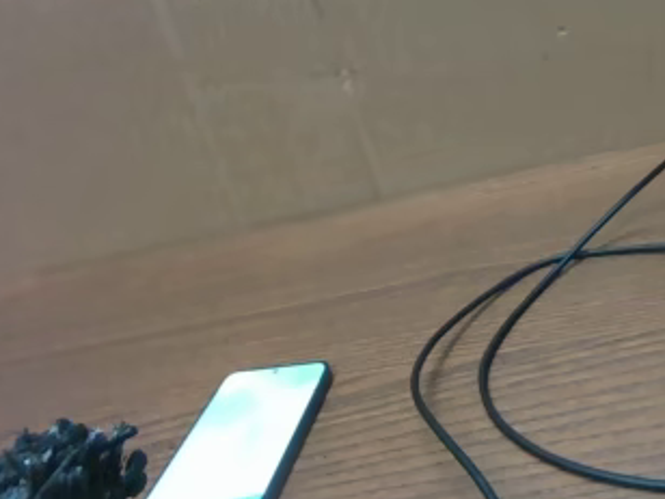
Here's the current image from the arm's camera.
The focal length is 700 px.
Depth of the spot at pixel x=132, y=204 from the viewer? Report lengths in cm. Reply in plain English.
Along the camera's viewing axis, the spot at pixel x=132, y=204 is 74.2 centimeters out.
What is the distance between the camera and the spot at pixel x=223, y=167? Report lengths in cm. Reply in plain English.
Seen from the camera, the spot at pixel x=223, y=167 lies at a depth of 69.6 centimeters.
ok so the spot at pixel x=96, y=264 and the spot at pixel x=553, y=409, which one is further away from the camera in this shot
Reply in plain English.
Between the spot at pixel x=553, y=409 and the spot at pixel x=96, y=264, the one that lies farther from the camera is the spot at pixel x=96, y=264.
